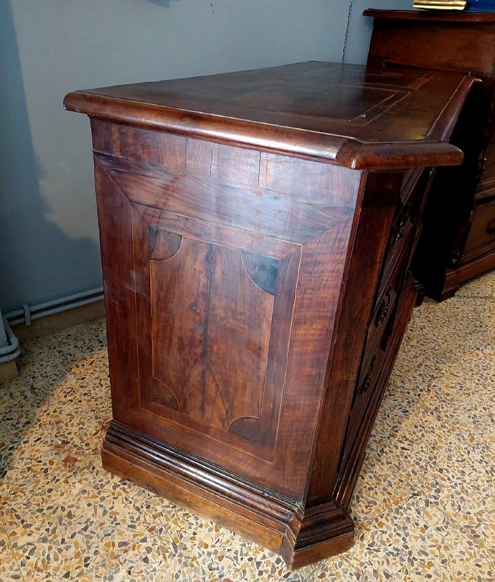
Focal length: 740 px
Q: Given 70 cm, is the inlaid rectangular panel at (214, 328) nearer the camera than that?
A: Nope.
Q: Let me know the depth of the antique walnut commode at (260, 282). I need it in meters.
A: ~1.486 m.
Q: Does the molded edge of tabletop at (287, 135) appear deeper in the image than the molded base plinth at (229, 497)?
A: Nope.
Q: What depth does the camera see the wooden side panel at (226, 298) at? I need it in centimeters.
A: ~153.8 cm.
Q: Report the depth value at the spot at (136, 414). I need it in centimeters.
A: ~180.2 cm.
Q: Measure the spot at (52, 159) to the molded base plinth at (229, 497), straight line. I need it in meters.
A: ~1.131 m.
